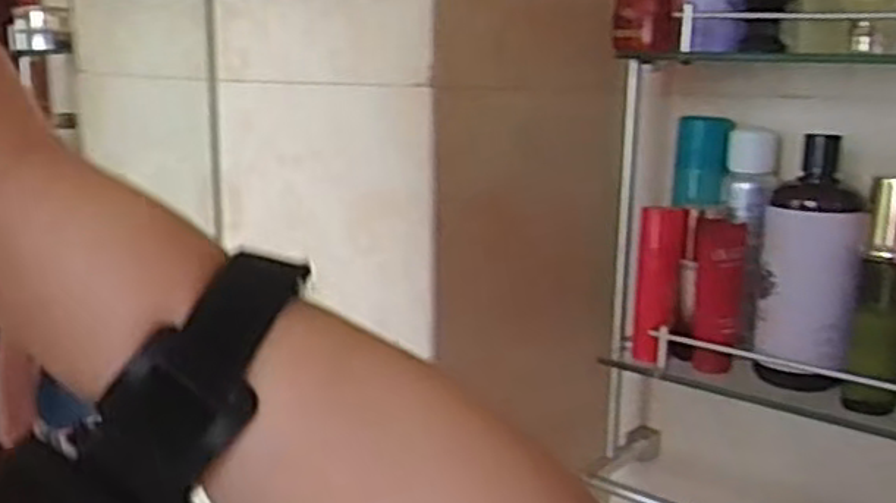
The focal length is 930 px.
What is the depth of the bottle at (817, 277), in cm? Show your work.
Edge pixels: (827, 133), (789, 389)
Physical size ≈ 18.2 cm
Size in pixels = sqrt((827 - 789)^2 + (389 - 133)^2) = 259 px
Distance = focal length * physical size / size in pixels = 930 * 18.2 / 259 = 65.4 cm
